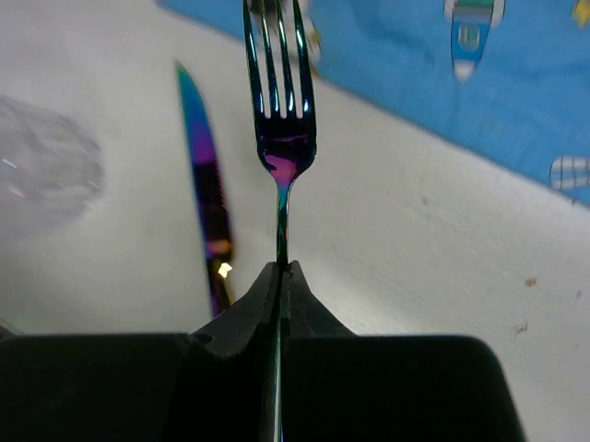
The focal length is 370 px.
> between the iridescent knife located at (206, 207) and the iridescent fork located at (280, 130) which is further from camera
the iridescent knife
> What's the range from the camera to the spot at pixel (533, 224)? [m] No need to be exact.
0.20 m
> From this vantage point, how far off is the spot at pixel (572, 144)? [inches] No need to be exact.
7 in
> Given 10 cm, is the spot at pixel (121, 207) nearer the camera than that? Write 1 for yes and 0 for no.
0
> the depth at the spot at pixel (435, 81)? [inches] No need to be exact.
8 in
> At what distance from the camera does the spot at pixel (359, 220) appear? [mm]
212 mm
